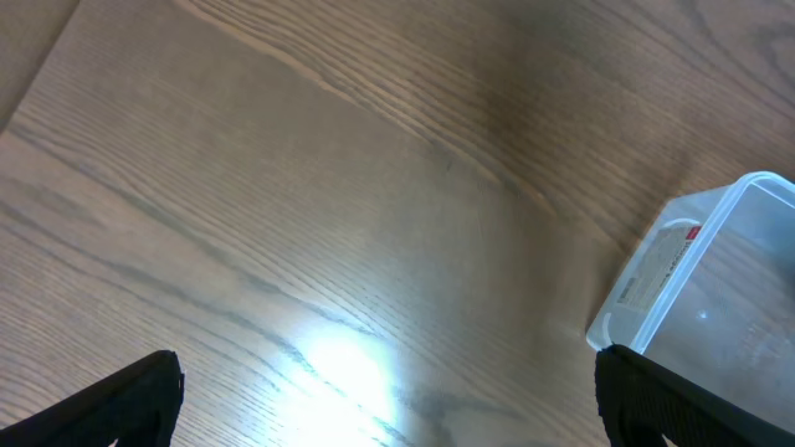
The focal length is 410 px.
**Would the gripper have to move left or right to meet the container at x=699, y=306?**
Right

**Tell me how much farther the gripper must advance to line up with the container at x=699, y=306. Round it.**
Roughly 9 in

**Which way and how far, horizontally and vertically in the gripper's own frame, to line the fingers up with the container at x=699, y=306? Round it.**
11 in right, 6 in down

